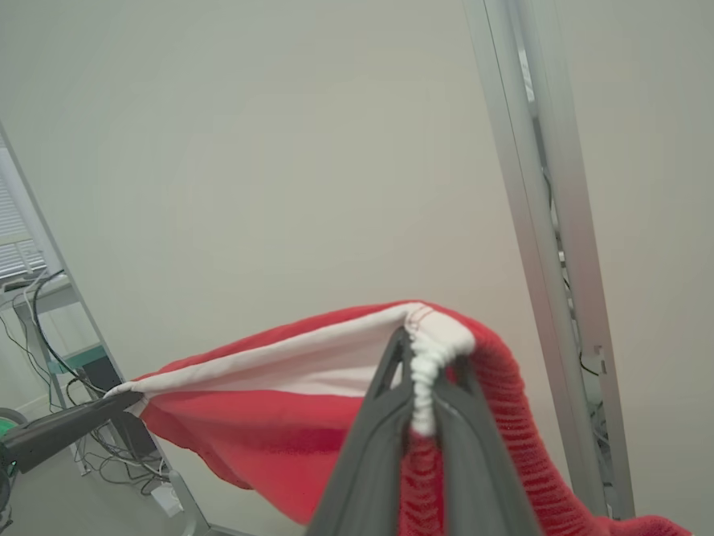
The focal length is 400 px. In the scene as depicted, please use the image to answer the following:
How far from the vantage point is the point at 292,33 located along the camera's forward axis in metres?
0.453

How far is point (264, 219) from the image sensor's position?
573 millimetres

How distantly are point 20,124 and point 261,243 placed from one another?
0.639 metres

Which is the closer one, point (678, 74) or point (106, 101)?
point (678, 74)

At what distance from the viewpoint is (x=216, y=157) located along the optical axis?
58.6cm

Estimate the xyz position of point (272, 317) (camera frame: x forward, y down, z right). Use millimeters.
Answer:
(624, 74, -124)

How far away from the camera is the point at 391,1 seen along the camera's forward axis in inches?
14.99

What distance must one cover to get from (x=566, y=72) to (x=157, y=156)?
0.589 meters

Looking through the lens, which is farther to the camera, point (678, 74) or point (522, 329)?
point (522, 329)

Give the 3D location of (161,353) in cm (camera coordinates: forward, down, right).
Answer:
(83.1, 16.6, -37.5)

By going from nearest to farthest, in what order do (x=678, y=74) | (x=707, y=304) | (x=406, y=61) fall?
(x=678, y=74), (x=707, y=304), (x=406, y=61)

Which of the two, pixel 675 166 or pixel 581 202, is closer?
pixel 675 166

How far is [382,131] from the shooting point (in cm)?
43.3

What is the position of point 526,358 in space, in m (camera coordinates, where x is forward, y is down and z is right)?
(0.425, 0.103, 0.190)

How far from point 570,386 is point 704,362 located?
0.429ft

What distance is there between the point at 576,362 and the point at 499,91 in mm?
291

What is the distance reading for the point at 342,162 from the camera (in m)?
0.475

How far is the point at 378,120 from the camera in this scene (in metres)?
0.432

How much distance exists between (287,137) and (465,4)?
25.4 cm

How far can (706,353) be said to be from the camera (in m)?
0.324

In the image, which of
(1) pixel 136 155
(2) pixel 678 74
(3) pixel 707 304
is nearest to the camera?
(2) pixel 678 74

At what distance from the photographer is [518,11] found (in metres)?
0.320

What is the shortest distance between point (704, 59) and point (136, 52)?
2.238 ft
